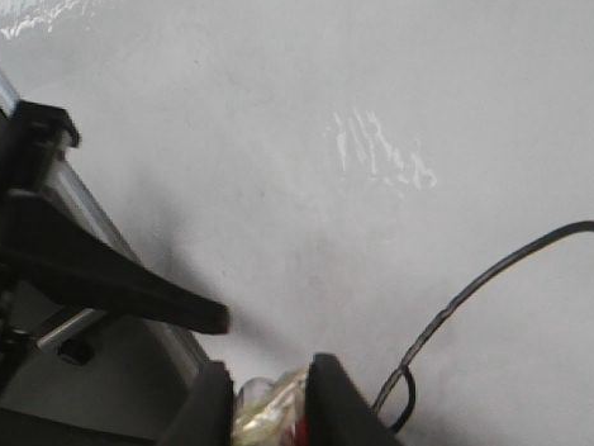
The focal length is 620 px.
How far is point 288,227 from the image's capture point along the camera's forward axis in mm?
265

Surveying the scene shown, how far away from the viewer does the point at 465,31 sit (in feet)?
0.710

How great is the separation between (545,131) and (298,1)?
123 millimetres

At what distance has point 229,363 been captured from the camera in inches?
11.23

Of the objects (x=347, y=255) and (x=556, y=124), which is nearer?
(x=556, y=124)

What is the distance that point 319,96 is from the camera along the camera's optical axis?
25.8 centimetres

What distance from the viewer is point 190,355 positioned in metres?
0.301

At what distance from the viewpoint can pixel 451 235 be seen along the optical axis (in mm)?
216

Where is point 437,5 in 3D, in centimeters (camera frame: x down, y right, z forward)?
(-7.6, 4.9, 22.4)

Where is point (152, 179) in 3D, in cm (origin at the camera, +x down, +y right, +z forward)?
(-2.4, -7.9, 33.5)

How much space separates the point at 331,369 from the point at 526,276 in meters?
0.114

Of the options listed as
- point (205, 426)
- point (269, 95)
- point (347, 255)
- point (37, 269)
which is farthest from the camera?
point (269, 95)

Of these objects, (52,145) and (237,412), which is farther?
(52,145)

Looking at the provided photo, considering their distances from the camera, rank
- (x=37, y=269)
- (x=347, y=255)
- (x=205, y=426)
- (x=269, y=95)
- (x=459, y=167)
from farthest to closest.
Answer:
(x=269, y=95)
(x=347, y=255)
(x=459, y=167)
(x=37, y=269)
(x=205, y=426)

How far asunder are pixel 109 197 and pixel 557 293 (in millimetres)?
260

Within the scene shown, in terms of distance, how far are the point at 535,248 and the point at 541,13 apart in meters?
0.073

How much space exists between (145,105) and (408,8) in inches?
6.60

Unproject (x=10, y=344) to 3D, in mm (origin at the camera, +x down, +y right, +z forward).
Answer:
(45, -106, 226)

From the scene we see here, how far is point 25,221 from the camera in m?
0.186

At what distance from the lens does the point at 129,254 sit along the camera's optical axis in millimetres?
344

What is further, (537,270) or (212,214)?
(212,214)

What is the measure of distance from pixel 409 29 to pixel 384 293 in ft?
0.318

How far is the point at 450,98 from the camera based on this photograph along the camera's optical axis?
0.219 m
